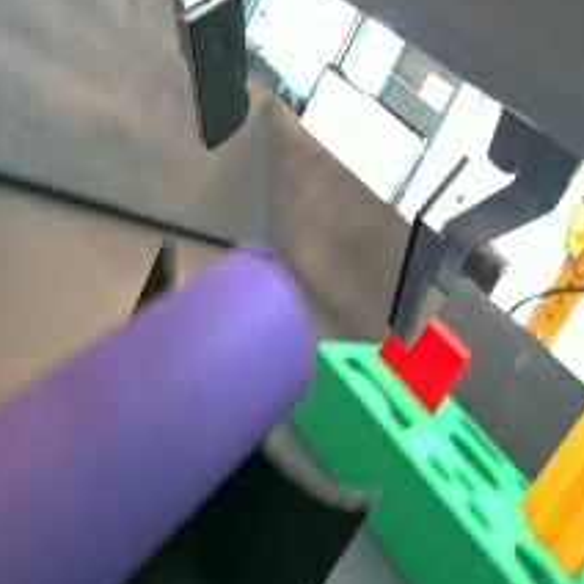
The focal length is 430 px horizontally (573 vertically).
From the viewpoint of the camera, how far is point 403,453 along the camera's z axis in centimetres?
28.4

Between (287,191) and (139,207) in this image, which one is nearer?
(139,207)

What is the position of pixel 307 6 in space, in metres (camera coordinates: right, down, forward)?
(0.127, -1.796, 3.588)

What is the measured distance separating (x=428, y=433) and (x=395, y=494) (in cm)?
6.9

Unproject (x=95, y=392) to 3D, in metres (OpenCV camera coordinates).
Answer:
(-0.050, 0.019, 0.108)

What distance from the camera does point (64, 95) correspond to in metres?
0.343

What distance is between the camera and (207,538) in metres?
0.172

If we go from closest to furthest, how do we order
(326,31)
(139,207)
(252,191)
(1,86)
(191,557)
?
1. (191,557)
2. (1,86)
3. (139,207)
4. (252,191)
5. (326,31)

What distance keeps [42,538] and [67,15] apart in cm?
36.4

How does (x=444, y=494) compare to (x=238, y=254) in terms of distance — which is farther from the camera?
(x=444, y=494)

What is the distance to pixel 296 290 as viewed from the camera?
1.962 ft

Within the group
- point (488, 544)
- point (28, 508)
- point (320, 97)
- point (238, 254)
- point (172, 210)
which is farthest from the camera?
point (320, 97)

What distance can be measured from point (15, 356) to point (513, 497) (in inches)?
14.87

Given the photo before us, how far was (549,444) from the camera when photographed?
49.3 cm

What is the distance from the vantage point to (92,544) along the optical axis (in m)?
0.098

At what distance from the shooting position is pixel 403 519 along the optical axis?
280mm

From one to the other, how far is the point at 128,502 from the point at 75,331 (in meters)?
0.159

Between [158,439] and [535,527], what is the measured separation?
326 millimetres

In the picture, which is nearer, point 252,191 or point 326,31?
point 252,191

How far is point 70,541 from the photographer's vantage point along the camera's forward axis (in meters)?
0.095

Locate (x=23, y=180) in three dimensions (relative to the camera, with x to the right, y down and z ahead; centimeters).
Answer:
(-19.3, -6.0, 30.4)

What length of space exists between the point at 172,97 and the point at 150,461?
418mm

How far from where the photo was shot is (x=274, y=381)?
0.135 m
